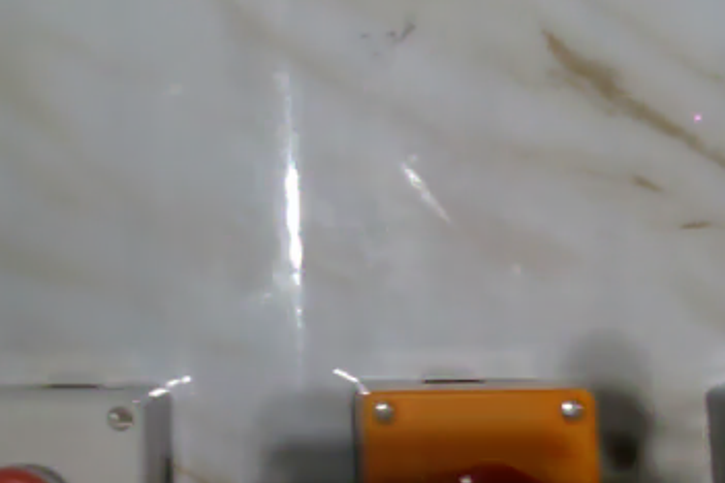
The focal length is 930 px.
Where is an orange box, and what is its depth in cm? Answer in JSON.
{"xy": [496, 436], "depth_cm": 29.3}
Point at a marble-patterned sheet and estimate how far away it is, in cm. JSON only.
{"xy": [253, 166], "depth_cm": 36.1}
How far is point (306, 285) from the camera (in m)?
0.360
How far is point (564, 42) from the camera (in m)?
0.357
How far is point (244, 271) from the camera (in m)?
0.361
